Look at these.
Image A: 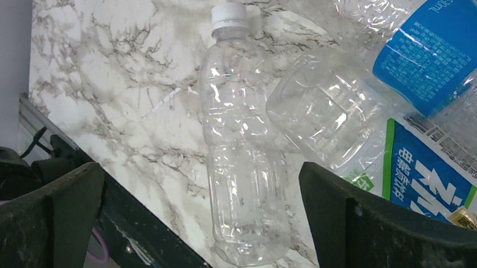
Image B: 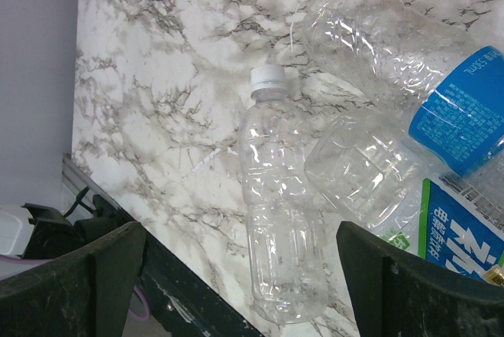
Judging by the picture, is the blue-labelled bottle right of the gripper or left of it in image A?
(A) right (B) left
(A)
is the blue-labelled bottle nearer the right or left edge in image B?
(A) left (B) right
(B)
